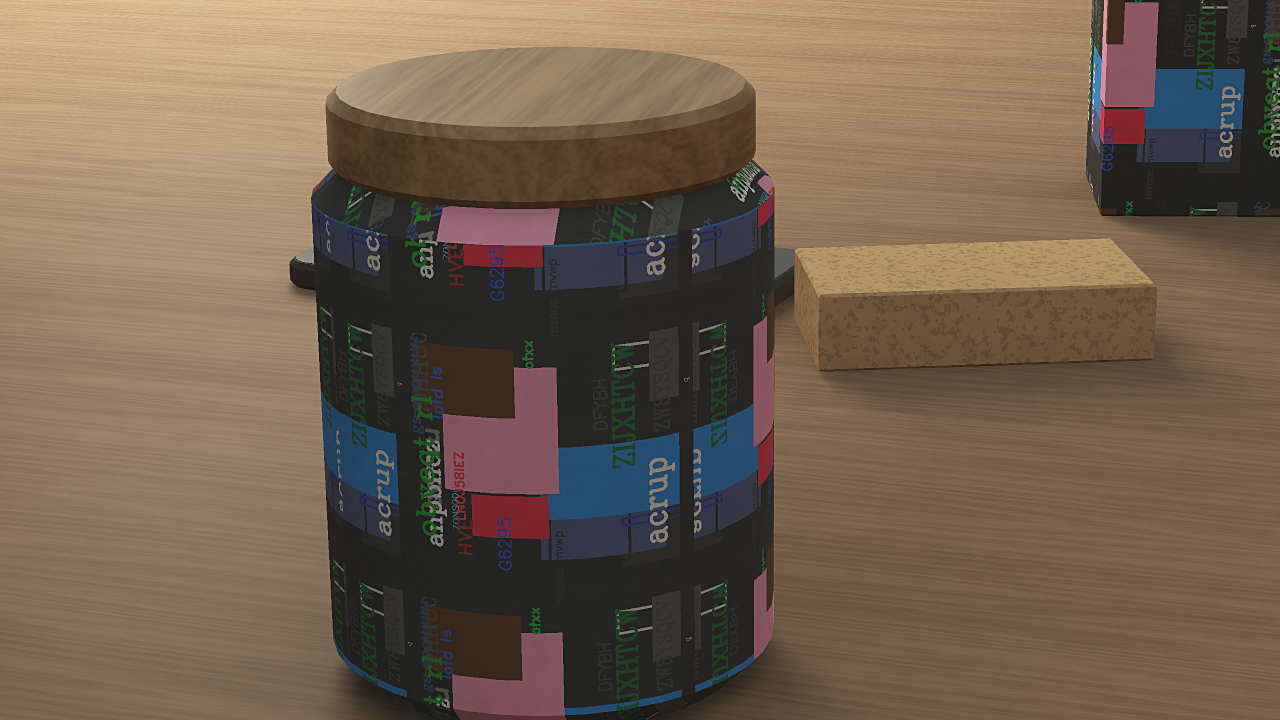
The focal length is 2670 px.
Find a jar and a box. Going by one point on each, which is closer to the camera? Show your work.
Jar: at (547, 381), depth ~ 47.5 cm
Box: at (973, 305), depth ~ 71.3 cm
Depths: 47.5 < 71.3
Closer: jar
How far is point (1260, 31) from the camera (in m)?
0.85
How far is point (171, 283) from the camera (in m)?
0.81
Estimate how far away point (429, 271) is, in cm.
47.4
